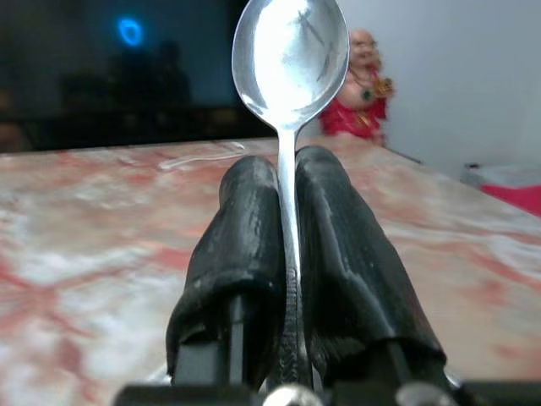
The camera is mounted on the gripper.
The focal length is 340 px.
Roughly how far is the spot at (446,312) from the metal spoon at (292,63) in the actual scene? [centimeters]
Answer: approximately 25 centimeters
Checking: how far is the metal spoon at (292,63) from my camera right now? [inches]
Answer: approximately 5 inches
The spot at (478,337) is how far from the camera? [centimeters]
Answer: approximately 25 centimeters
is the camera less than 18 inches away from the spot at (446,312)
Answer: yes
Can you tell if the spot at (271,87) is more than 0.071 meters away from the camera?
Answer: yes
